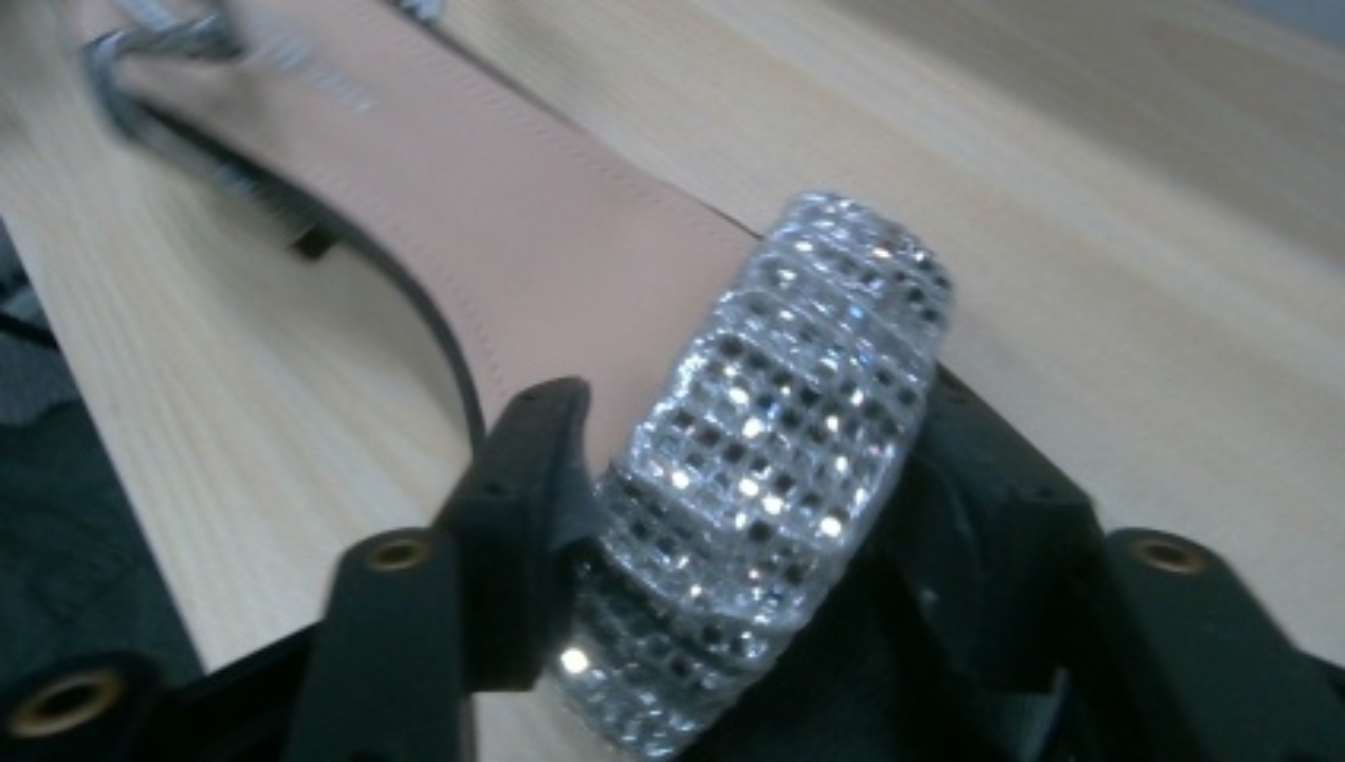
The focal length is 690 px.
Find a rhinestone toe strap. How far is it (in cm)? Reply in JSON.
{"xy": [794, 414], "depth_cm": 9.8}
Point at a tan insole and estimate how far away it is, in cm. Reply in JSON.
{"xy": [477, 204], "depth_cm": 16.8}
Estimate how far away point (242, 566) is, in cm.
14.5
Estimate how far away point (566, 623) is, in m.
0.082
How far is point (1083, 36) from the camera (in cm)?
16.9
